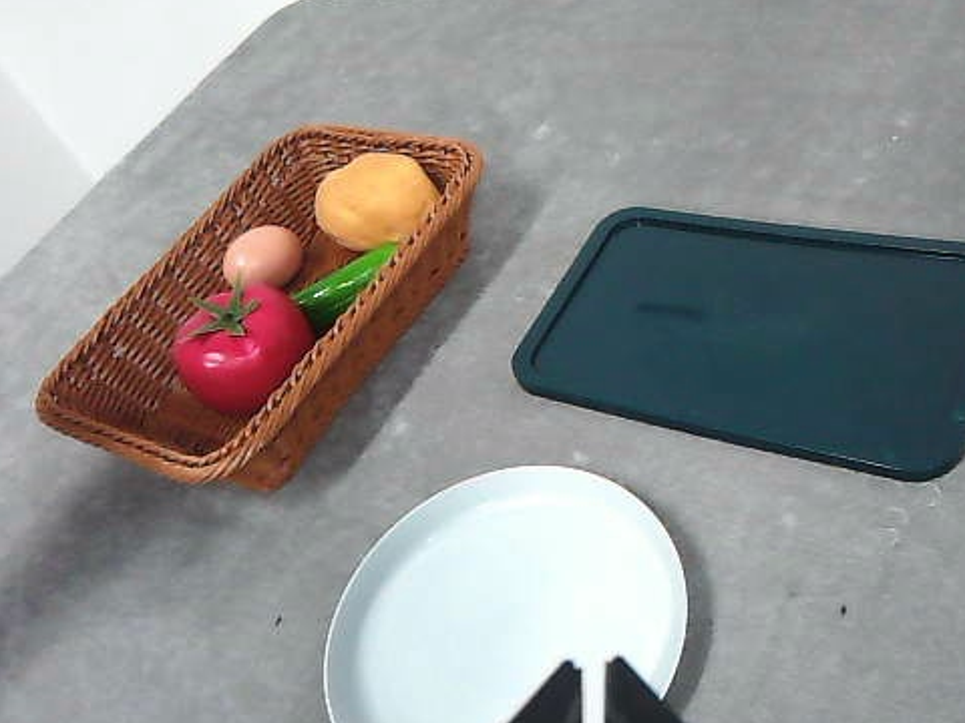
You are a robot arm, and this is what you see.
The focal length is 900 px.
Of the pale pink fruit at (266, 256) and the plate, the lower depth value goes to the plate.
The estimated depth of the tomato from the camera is 0.540 m.
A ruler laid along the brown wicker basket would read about 0.286 m.
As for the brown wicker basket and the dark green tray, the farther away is the brown wicker basket.
